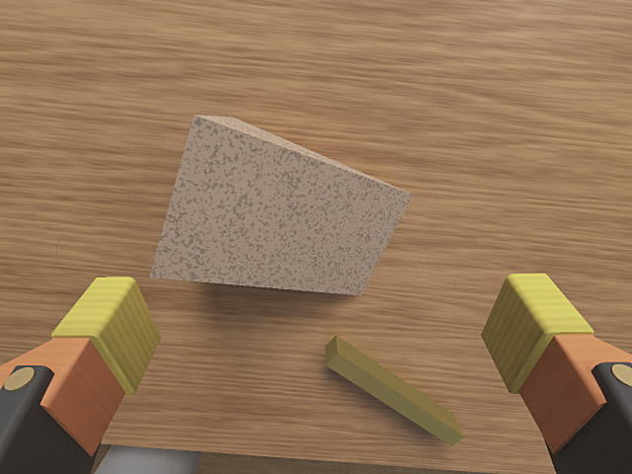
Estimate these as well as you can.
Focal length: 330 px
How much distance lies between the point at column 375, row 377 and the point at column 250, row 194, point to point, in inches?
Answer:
6.3 inches
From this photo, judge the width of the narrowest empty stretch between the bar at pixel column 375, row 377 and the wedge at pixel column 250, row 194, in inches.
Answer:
1.5 inches
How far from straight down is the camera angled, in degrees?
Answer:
19 degrees
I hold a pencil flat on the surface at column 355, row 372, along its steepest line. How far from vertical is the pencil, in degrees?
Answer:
89 degrees
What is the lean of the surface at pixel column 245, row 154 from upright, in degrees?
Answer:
62 degrees
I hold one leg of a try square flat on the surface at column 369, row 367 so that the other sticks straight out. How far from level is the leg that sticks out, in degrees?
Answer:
1 degree
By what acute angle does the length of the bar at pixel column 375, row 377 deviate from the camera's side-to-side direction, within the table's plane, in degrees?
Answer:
38 degrees
